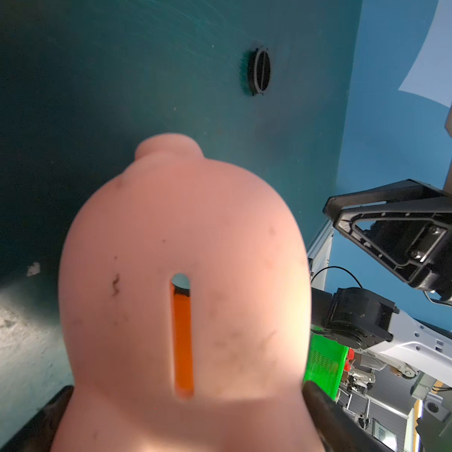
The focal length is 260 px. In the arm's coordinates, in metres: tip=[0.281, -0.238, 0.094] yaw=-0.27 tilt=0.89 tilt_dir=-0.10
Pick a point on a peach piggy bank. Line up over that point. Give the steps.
Peach piggy bank: pixel (178, 394)
Where the gripper would land: (189, 377)
Gap right in the picture ≈ -0.015 m
Gap up in the picture ≈ 0.012 m, after correcting for the viewing angle (in raw pixels, the point is below the landing spot)
Picture right, in the arm's axes = (cos(yaw), sin(yaw)) = (cos(-0.27), sin(-0.27)) = (0.964, -0.267)
Picture up, in the arm's axes = (-sin(yaw), cos(yaw)) = (0.267, 0.964)
Move = gap right * picture right + gap up * picture up = -0.015 * (0.964, -0.267) + 0.012 * (0.267, 0.964) = (-0.011, 0.016) m
Goal = tip + move = (0.281, -0.238) + (-0.011, 0.016) = (0.270, -0.222) m
Length of the move = sqrt((-0.011)^2 + 0.016^2) = 0.019 m
Lined up already (within 0.02 m)? 0.019 < 0.02, so yes
